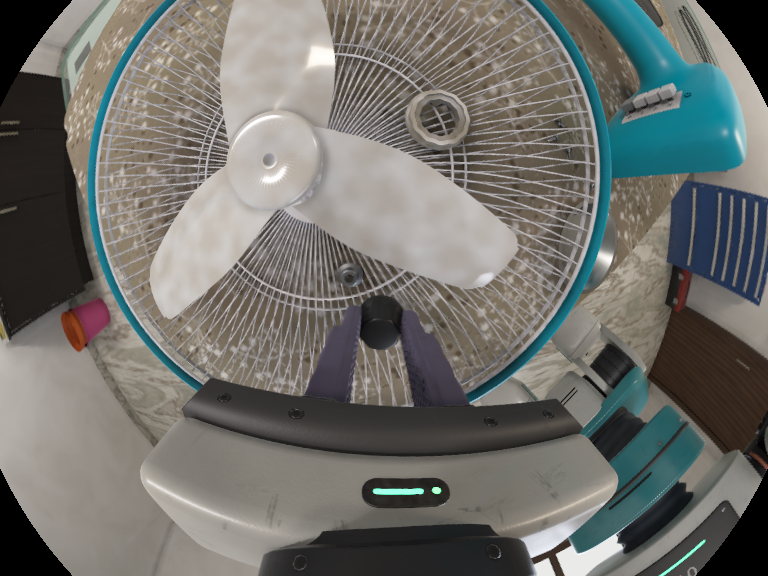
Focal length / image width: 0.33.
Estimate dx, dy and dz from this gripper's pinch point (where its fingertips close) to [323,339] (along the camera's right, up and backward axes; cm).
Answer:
(-6.5, -3.0, -6.8)

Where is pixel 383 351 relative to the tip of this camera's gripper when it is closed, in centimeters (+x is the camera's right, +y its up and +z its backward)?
(0.2, -4.5, -7.9)

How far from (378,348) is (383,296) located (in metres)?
0.043

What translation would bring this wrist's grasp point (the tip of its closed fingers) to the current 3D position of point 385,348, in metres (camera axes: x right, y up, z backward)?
(0.004, -0.021, 0.007)

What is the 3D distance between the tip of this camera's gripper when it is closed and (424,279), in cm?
7.7

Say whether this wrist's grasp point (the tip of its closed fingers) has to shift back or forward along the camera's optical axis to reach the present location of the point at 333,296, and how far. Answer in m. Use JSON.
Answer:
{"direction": "forward", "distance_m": 0.052}

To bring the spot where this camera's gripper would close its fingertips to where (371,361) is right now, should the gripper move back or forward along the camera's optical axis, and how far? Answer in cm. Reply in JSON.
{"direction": "forward", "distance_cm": 8.3}

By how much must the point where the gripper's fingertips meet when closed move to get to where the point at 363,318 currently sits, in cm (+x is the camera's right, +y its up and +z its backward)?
(-1.4, 0.4, 0.9)

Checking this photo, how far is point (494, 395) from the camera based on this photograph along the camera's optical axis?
579mm

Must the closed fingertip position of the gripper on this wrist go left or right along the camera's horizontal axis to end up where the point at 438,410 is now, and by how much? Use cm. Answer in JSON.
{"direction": "right", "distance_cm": 2.0}

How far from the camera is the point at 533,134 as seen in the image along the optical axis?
21.0cm

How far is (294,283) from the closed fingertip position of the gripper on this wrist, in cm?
10.3

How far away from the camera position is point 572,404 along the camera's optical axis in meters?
0.414

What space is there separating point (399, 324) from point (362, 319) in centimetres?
2.9

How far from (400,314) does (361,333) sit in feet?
0.124

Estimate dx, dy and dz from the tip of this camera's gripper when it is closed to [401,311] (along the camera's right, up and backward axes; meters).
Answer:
(0.017, 0.008, -0.006)

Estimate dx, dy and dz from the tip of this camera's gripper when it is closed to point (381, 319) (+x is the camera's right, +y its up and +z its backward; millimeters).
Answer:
(1, 4, 17)

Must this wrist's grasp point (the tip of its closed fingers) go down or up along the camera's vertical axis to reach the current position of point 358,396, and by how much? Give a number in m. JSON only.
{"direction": "down", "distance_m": 0.112}

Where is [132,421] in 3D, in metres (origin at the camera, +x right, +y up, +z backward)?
(-2.207, -1.172, -1.230)

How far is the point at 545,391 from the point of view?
4.589 feet
